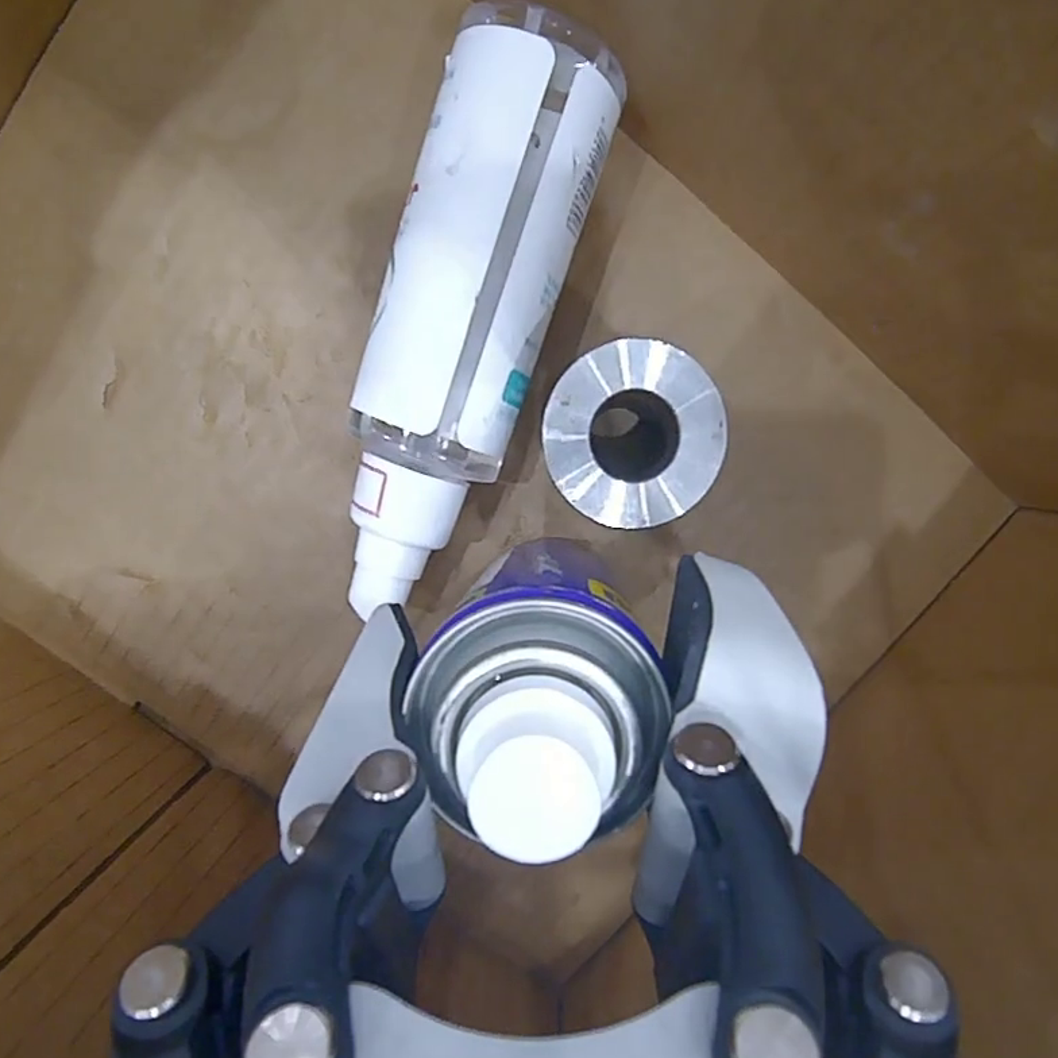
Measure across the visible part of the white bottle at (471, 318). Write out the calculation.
Real span ≈ 3.7 cm
Edge pixels: (380, 290), (544, 342)
Span in the image = sqrt((544 - 380)^2 + (342 - 290)^2) = 172 px
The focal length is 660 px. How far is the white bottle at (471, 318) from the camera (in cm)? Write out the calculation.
Distance = focal length * real span / span in the image = 660 * 3.7 / 172 = 14.2 cm
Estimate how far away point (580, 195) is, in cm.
14.0
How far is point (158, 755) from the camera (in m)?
0.192
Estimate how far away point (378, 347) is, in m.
0.144
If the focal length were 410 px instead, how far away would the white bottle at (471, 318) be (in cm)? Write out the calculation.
Distance = focal length * real span / span in the image = 410 * 3.7 / 172 = 8.8 cm
